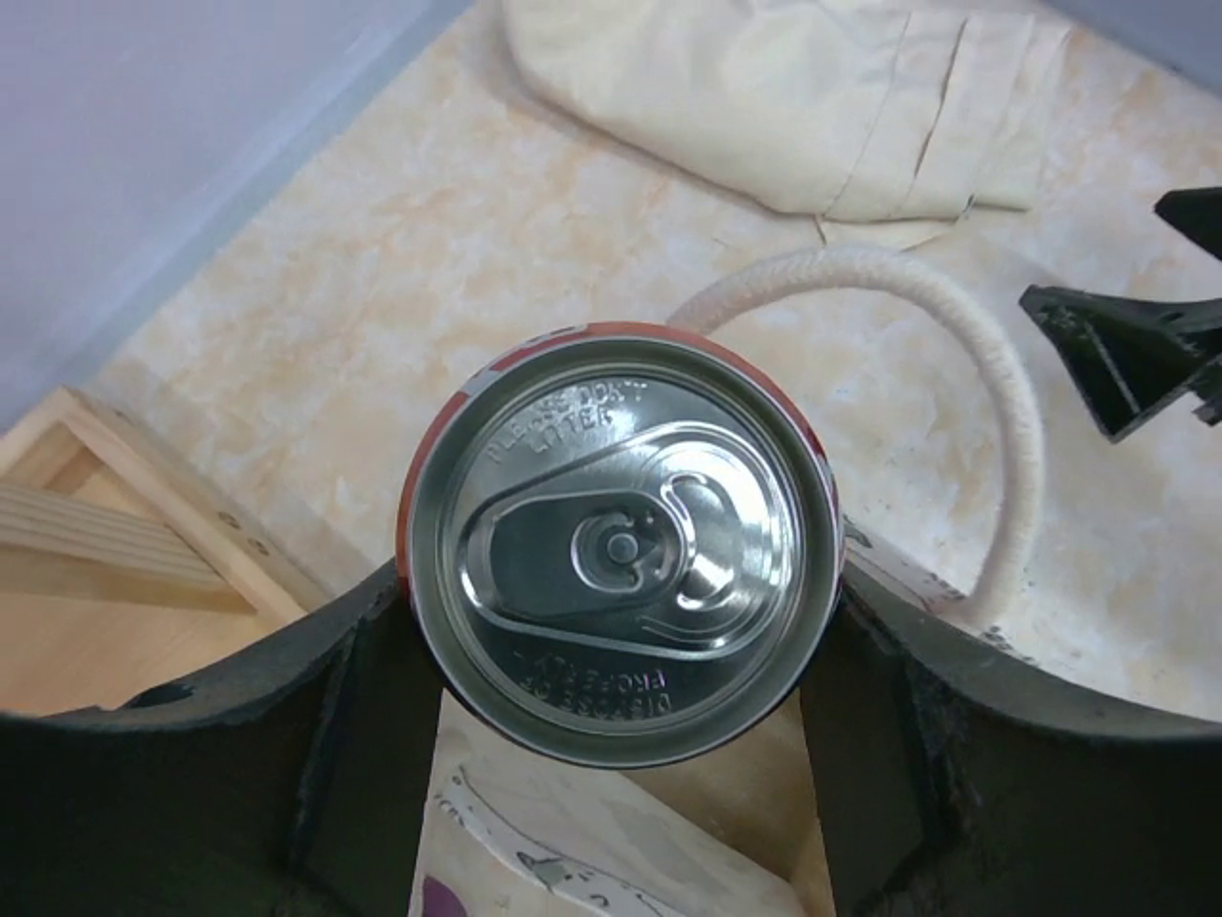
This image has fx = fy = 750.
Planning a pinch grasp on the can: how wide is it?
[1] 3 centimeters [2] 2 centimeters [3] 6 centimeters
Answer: 3
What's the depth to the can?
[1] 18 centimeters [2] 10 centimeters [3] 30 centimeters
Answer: 2
